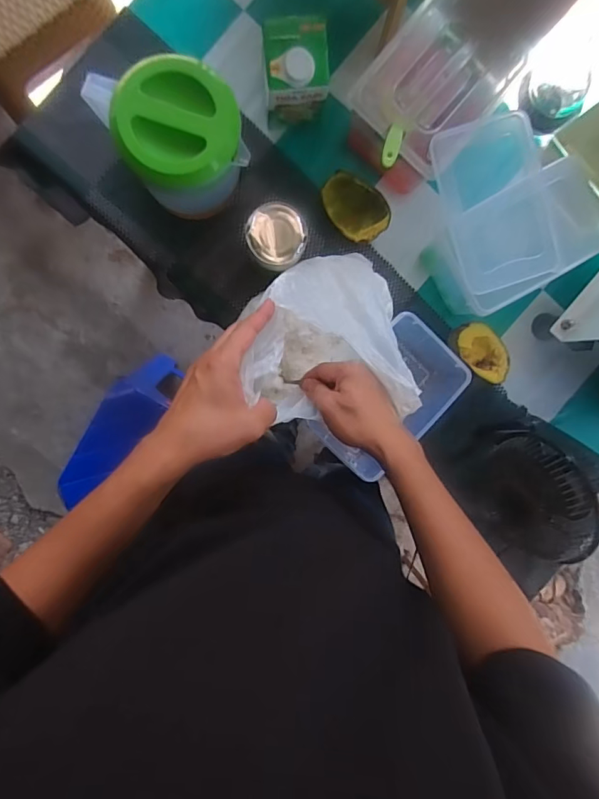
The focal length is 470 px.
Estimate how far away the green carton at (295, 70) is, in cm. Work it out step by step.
Edge pixels: (292, 16), (301, 122)
Real size ≈ 13.5 cm
Apparent size = √((301 - 292)² + (122 - 16)²) = 106 px
Depth = focal length · real size / apparent size = 470 · 13.5 / 106 = 59.9 cm
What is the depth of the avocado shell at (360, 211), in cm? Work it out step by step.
Edge pixels: (328, 179), (382, 233)
Real size ≈ 10.5 cm
Apparent size = √((382 - 328)² + (233 - 179)²) = 76 px
Depth = focal length · real size / apparent size = 470 · 10.5 / 76 = 64.9 cm
